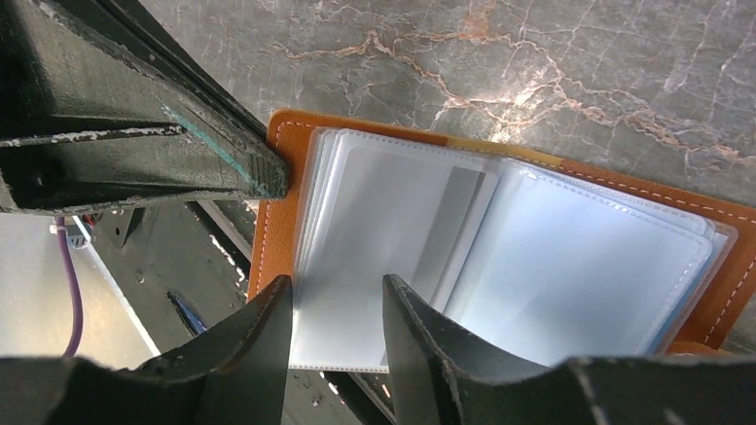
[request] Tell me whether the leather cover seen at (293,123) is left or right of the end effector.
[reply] left
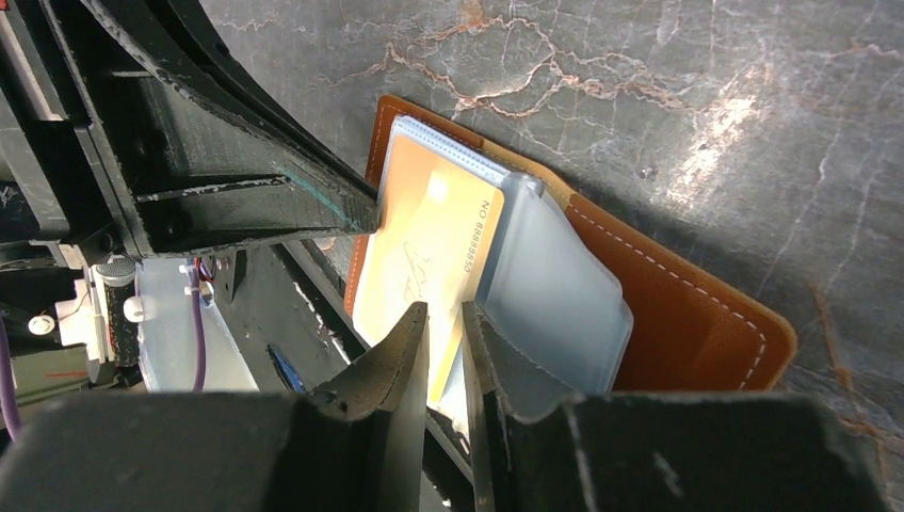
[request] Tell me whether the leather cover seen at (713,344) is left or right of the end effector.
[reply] right
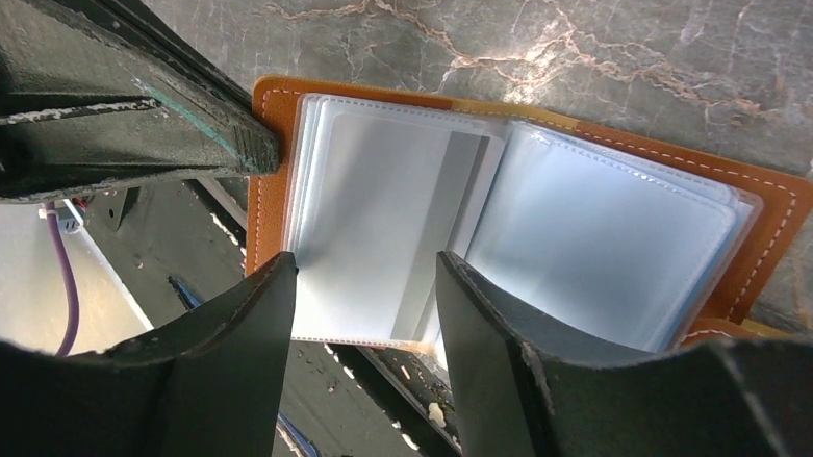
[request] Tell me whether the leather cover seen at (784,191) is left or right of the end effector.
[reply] right
